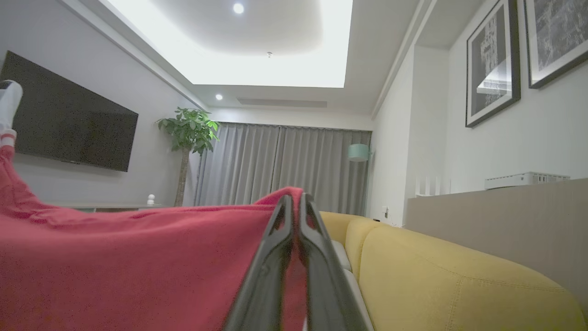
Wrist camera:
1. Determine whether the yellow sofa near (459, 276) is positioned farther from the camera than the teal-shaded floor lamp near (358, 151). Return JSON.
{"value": false}
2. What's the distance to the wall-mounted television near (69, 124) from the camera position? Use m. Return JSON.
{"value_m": 1.965}
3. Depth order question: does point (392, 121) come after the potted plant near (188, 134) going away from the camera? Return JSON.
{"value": false}
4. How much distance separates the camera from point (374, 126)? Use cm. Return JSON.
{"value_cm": 358.0}
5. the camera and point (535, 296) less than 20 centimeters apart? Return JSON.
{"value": false}
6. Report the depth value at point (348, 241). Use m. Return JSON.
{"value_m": 2.257}
